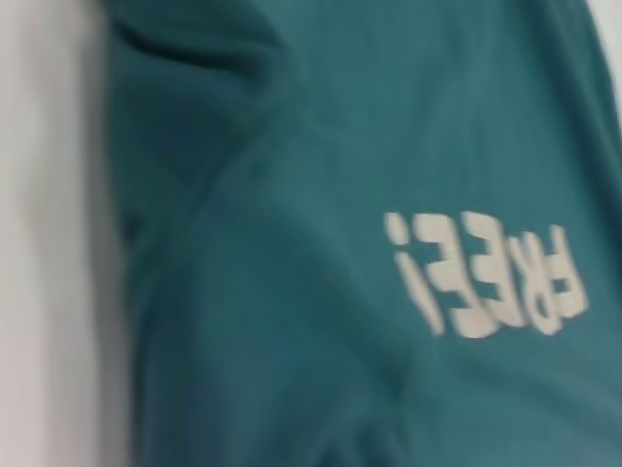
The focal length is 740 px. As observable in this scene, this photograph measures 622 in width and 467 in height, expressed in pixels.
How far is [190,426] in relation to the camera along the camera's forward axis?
0.17m

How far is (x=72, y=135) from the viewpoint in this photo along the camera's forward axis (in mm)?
189

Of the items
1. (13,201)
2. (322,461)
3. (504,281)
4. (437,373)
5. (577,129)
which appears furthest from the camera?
(577,129)

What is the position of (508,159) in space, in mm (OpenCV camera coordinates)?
(99, -37, 373)

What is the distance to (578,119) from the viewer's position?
431 mm

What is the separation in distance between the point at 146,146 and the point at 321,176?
2.94 inches

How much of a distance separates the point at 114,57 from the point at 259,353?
8.7cm

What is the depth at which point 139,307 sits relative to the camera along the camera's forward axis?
0.18 m

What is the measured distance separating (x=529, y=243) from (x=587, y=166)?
0.09 meters

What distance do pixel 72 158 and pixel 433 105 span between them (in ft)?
0.61

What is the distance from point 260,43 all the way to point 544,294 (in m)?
0.23

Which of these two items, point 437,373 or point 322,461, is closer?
point 322,461

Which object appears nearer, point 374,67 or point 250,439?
point 250,439

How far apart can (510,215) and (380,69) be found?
0.349 ft

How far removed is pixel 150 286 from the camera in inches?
7.13

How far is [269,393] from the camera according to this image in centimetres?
19.7

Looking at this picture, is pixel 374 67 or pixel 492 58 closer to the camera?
pixel 374 67

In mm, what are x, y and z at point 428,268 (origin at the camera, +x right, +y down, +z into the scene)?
(46, 14, 293)

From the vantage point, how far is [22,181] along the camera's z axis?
6.90 inches

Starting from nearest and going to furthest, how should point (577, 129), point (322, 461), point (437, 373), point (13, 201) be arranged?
point (13, 201) < point (322, 461) < point (437, 373) < point (577, 129)

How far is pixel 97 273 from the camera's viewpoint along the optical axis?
0.603 feet

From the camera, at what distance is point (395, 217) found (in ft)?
0.93

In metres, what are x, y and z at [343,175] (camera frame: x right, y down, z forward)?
(0.011, -0.020, 0.261)
